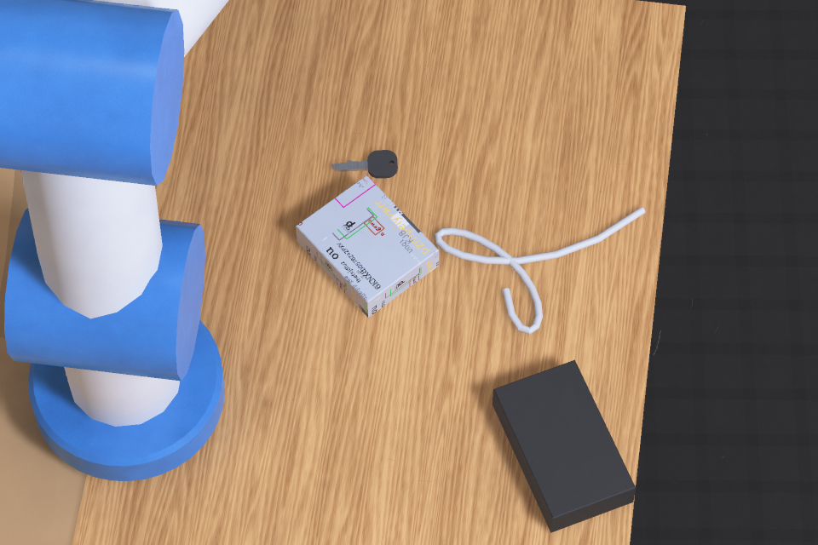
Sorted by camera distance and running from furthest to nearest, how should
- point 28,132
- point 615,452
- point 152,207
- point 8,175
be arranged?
point 8,175, point 615,452, point 152,207, point 28,132

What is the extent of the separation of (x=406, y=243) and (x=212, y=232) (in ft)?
0.500

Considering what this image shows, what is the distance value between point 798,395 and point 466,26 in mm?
874

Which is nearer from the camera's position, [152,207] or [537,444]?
[152,207]

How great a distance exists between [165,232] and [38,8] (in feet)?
0.807

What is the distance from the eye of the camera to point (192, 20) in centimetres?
167.6

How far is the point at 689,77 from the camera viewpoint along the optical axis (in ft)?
9.918

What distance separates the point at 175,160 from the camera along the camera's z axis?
2.054m

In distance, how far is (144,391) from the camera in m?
1.870

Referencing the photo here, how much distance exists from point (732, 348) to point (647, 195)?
2.784 ft

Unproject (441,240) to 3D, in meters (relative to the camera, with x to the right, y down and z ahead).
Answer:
(0.025, -0.024, 2.014)

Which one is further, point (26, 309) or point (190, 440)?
point (190, 440)

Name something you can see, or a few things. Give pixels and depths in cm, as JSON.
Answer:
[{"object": "box", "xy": [367, 245], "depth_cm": 198.9}]

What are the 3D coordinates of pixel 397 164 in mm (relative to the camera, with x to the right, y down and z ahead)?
(-9, -84, 2048)

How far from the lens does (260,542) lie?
1.903 meters

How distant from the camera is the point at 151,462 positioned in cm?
190.1

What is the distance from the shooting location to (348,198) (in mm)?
2008

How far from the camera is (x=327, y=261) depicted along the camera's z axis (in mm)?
1985
